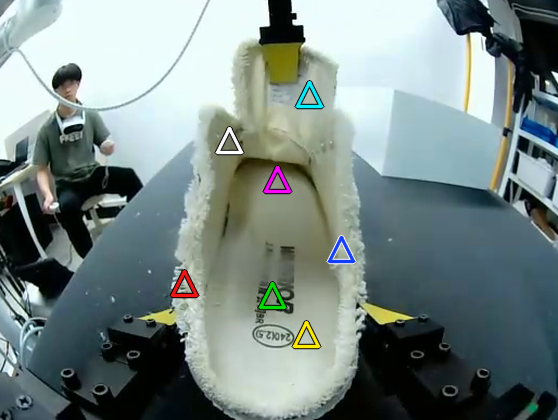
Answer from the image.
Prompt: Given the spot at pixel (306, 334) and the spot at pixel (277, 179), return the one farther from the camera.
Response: The spot at pixel (277, 179).

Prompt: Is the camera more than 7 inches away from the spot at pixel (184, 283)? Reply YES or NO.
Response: NO.

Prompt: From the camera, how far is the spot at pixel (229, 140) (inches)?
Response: 5.0 inches or so.

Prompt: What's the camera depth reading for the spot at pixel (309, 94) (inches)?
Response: Close to 4.8 inches.

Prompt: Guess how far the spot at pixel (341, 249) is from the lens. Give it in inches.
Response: That's 3.5 inches.

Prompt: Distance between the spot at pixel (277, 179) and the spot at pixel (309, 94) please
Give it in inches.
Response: Somewhere around 2.5 inches.

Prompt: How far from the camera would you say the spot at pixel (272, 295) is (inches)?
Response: Maybe 4.2 inches.

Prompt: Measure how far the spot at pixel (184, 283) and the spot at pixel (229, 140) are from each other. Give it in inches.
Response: Somewhere around 3.3 inches.

